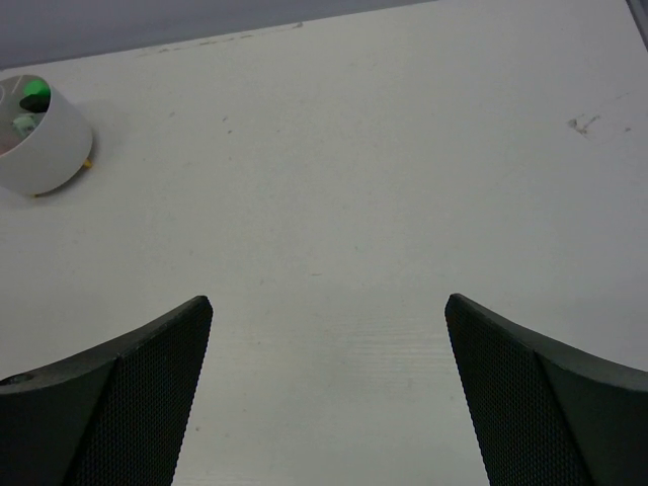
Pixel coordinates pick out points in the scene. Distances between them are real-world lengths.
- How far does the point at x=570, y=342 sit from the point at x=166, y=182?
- Somewhere around 19.8 inches.
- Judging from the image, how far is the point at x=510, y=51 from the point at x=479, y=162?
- 7.2 inches or so.
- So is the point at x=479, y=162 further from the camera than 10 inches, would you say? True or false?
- true
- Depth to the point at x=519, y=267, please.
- Close to 15.7 inches.
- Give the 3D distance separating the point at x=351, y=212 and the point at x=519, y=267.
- 7.4 inches or so.
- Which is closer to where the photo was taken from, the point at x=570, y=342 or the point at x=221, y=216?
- Pretty sure it's the point at x=570, y=342.
